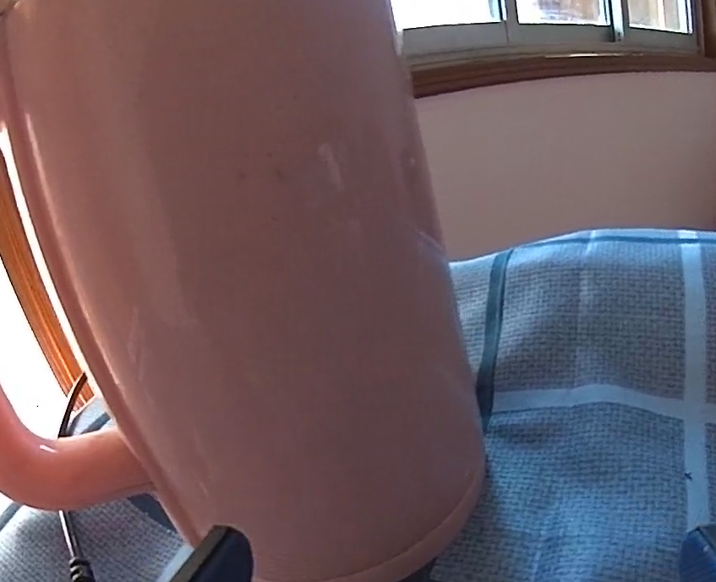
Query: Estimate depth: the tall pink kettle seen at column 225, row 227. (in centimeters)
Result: 12.3
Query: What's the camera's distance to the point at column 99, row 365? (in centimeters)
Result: 14.7
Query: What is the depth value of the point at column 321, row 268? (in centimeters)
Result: 13.6
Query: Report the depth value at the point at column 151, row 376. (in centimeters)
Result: 13.9
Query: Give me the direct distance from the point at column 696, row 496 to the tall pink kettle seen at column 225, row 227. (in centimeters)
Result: 18.5
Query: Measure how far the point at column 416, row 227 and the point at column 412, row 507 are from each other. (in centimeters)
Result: 9.3
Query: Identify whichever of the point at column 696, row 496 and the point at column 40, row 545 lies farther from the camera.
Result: point at column 40, row 545
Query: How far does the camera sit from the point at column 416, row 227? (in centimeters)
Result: 15.9
